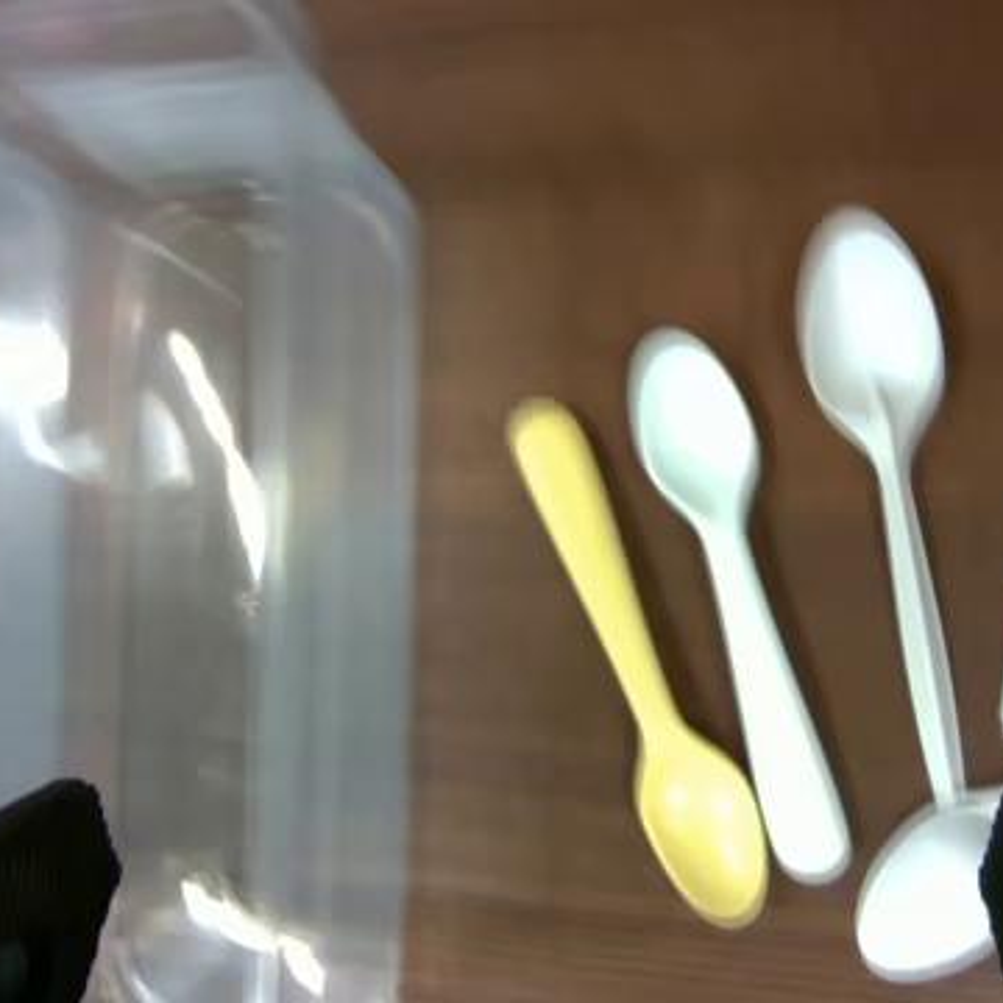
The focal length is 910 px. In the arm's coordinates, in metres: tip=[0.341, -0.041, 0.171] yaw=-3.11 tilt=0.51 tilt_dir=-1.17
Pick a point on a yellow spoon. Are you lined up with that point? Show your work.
Yellow spoon: at (636, 670)
Spot straight below the gripper: (667, 640)
Error right in the image ≈ -0.008 m
Error up in the image ≈ -0.008 m
Image right, in the arm's axes = (cos(yaw), sin(yaw)) = (cos(-3.11), sin(-3.11)) = (-1.000, -0.032)
Image up, in the arm's axes = (-sin(yaw), cos(yaw)) = (0.032, -1.000)
Move = error right * image right + error up * image up = -0.008 * (-1.000, -0.032) + (-0.008) * (0.032, -1.000) = (0.008, 0.008) m
New position = tip + move = (0.341, -0.041) + (0.008, 0.008) = (0.349, -0.033) m
Distance to move = sqrt(0.008^2 + 0.008^2) = 0.011 m
Lined up (within 0.02 m)? 0.011 < 0.02, so yes
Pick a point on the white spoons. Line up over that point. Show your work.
White spoons: at (736, 603)
Spot straight below the gripper: (667, 640)
Error right in the image ≈ 0.020 m
Error up in the image ≈ 0.012 m
Image right, in the arm's axes = (cos(yaw), sin(yaw)) = (cos(-3.11), sin(-3.11)) = (-1.000, -0.032)
Image up, in the arm's axes = (-sin(yaw), cos(yaw)) = (0.032, -1.000)
Move = error right * image right + error up * image up = 0.020 * (-1.000, -0.032) + 0.012 * (0.032, -1.000) = (-0.020, -0.013) m
New position = tip + move = (0.341, -0.041) + (-0.020, -0.013) = (0.321, -0.054) m
Distance to move = sqrt((-0.020)^2 + (-0.013)^2) = 0.024 m
Lined up already (within 0.02 m)? 0.024 >= 0.02, so no
